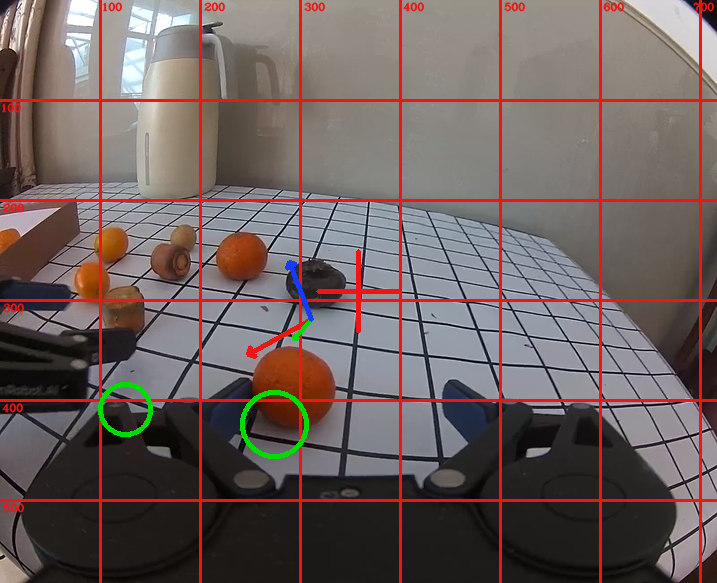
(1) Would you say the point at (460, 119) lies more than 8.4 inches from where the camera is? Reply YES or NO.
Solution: YES
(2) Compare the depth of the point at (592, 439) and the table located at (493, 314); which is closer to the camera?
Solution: The point at (592, 439)
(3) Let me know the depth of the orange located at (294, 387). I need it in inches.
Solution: Approximately 5.0 inches
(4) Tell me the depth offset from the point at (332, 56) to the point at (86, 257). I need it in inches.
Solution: Approximately -6.5 inches
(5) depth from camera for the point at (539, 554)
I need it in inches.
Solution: Approximately 1.3 inches
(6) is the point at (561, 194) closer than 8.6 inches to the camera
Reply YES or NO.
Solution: NO
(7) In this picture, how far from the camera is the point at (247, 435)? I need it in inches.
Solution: Approximately 5.8 inches
